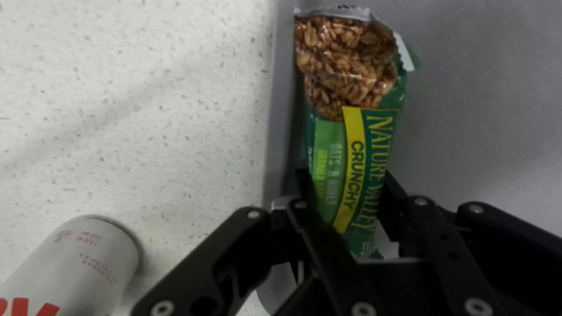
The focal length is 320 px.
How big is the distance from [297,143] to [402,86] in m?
0.063

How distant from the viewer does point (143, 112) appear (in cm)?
17.4

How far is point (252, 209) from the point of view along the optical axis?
0.408 ft

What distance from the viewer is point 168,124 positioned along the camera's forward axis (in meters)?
0.177

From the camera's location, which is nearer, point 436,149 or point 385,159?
point 385,159

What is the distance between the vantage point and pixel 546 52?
0.156 m

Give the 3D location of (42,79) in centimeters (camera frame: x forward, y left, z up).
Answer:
(16.6, 12.5, 3.9)

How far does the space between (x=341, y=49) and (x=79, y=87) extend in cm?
13.7

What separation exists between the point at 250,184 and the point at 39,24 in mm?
133

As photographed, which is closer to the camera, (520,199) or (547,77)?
(547,77)

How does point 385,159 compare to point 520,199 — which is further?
point 520,199

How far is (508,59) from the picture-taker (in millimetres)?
158

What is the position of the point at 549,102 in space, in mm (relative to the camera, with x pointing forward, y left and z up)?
(167, -138, 27)

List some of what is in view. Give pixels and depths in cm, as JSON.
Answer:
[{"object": "gray tray", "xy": [478, 113], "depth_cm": 17.1}]

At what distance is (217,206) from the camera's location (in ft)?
0.664

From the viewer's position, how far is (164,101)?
0.171m

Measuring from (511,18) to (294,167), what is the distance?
0.125 metres

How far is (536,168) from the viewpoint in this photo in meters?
0.185
